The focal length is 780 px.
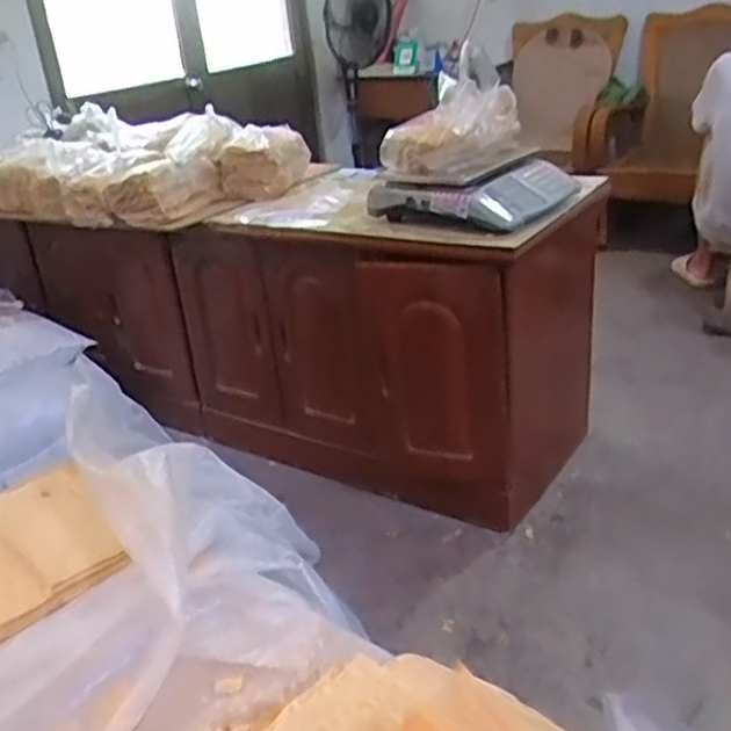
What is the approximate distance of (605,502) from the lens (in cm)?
193.8

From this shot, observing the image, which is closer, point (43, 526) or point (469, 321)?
point (43, 526)

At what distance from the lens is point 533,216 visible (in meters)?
1.620

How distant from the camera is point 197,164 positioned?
1921mm

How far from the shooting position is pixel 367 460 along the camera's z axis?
202.1cm

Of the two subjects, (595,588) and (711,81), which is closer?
(595,588)

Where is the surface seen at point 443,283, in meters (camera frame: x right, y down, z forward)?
(0.164, -0.172, 1.628)

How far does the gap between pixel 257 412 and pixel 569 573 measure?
946 mm

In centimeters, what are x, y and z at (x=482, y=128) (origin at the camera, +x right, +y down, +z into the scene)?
(24.5, -49.8, 162.9)

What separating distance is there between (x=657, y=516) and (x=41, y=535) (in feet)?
4.669

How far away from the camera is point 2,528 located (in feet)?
3.509

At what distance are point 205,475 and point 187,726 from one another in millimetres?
453

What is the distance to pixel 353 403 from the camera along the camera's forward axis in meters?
1.933

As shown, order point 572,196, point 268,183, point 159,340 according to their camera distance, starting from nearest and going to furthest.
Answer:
point 572,196, point 268,183, point 159,340

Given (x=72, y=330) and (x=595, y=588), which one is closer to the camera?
(x=595, y=588)

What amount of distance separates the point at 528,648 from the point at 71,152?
171.1 cm

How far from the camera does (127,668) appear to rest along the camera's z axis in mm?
840

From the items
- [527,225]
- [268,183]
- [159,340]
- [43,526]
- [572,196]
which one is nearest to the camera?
[43,526]

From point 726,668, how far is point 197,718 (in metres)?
1.142

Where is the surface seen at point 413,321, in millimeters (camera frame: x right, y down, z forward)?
(107, -96, 1719)

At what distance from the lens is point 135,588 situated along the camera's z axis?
0.918 m

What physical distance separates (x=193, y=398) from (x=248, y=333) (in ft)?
1.071

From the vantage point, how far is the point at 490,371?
1.726 metres
